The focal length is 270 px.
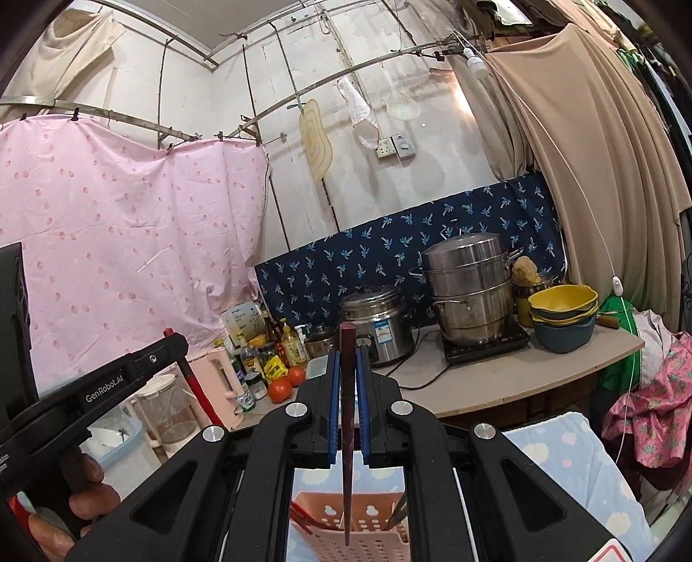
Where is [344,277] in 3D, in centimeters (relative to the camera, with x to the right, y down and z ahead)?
(-1.3, -6.1, 121.1)

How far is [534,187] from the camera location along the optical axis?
869mm

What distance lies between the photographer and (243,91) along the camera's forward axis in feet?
4.159

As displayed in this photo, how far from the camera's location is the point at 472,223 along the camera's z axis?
1.007 meters

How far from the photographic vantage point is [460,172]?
1086 mm

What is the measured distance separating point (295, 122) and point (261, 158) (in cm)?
27.5

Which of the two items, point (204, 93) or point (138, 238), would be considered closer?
point (138, 238)

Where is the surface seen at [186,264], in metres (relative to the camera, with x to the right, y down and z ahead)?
(-0.646, -0.106, 0.935)

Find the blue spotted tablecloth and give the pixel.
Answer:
(558, 450)

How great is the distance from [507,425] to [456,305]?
16.42 inches

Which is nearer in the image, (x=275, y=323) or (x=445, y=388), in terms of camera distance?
(x=445, y=388)

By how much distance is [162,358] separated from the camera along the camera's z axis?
14.1 centimetres

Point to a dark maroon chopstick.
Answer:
(347, 458)

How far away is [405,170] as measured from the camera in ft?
3.783

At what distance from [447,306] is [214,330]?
2.977 ft

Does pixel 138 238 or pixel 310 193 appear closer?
pixel 138 238

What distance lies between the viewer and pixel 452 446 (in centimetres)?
6.4

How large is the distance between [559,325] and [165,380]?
3.463 feet

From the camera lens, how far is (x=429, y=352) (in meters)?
0.933
